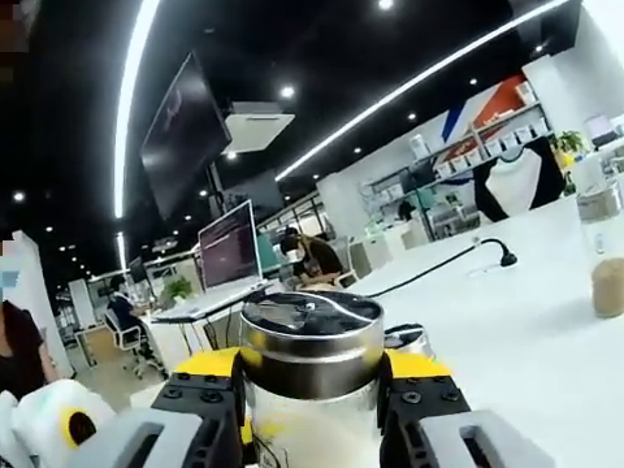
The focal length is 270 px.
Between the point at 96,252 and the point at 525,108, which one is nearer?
the point at 525,108

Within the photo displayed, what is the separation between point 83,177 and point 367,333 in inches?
173.82

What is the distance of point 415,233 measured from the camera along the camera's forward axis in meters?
4.090

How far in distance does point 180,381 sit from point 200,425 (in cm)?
2.4

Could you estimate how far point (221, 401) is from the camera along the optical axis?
6.5 centimetres

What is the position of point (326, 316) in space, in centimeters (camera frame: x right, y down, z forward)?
(0.5, 2.9, 9.4)

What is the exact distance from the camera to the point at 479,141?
13.057 ft

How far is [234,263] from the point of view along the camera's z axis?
2.730 feet

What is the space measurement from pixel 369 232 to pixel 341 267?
1868 mm

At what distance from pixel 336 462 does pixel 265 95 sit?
3774 mm

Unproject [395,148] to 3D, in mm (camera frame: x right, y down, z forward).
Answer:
(1812, -1834, 5543)

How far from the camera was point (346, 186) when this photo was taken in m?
6.311

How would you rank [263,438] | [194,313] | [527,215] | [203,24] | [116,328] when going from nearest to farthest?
[263,438]
[194,313]
[527,215]
[203,24]
[116,328]

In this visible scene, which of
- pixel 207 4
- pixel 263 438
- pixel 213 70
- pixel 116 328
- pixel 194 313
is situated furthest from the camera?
pixel 116 328

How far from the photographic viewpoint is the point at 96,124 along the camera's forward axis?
7.277 ft

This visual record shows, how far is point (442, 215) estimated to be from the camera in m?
4.282

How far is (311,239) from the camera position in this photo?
251.0 centimetres

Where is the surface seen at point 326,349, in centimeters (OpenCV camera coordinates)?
(0.5, 3.5, 7.9)

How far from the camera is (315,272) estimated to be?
2.498 meters

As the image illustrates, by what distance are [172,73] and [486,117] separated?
5109 millimetres

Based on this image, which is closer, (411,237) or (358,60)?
(358,60)

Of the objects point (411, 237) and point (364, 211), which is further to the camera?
point (364, 211)

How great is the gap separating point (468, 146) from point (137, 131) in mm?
5374
